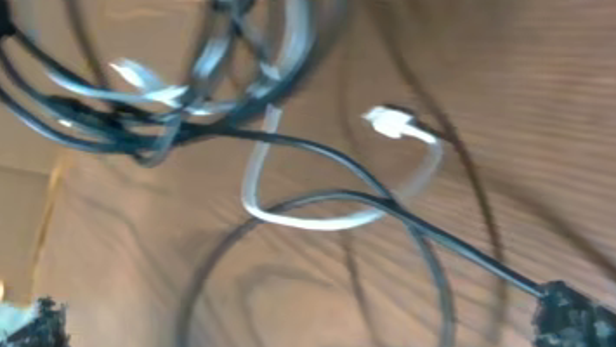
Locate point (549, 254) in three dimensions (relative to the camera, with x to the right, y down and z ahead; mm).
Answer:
(95, 32, 227)

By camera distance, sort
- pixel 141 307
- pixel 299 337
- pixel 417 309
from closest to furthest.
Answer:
pixel 417 309
pixel 299 337
pixel 141 307

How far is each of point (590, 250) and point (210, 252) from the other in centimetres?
29.5

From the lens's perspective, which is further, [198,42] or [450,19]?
[198,42]

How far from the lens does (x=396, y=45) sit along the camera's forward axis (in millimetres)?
317

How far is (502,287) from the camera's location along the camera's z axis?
241 mm

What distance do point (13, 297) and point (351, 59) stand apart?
30.55 inches

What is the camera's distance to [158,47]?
62.6 centimetres

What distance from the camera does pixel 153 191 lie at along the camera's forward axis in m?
0.558

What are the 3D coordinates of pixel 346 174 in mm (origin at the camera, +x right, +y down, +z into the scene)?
(22, 0, 332)

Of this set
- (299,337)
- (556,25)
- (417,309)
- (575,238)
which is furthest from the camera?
(299,337)

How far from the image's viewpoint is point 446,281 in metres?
0.264

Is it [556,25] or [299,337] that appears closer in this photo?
[556,25]

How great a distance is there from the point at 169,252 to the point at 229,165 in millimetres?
118

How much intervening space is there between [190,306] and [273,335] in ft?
0.389

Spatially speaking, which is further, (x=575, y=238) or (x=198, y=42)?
(x=198, y=42)

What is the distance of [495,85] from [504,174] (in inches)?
1.66

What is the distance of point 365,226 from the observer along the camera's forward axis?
1.023 ft

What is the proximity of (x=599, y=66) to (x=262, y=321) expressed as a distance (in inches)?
9.84

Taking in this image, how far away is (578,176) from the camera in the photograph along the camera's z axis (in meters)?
0.223

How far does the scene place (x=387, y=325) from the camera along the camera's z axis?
288mm

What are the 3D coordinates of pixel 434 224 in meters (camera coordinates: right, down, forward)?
(0.061, 0.024, 0.275)

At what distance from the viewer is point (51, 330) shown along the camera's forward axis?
90 mm
